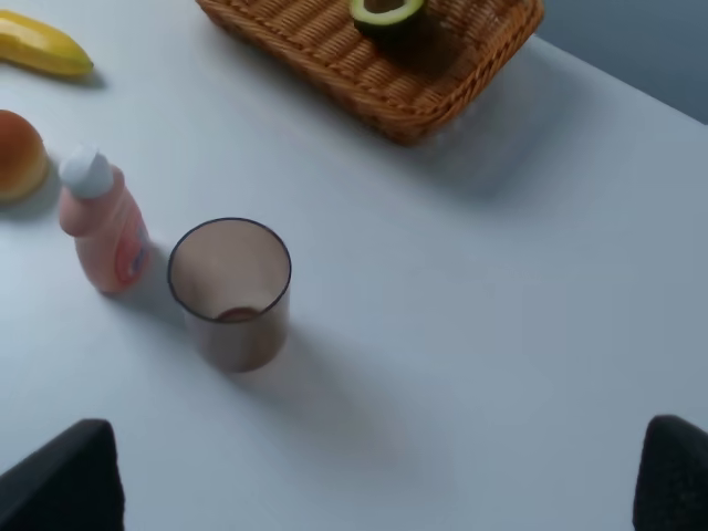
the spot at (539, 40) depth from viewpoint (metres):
0.627
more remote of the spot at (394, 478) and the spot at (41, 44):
spot at (41, 44)
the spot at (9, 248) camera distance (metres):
0.468
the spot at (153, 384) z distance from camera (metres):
0.435
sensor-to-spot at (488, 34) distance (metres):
0.588
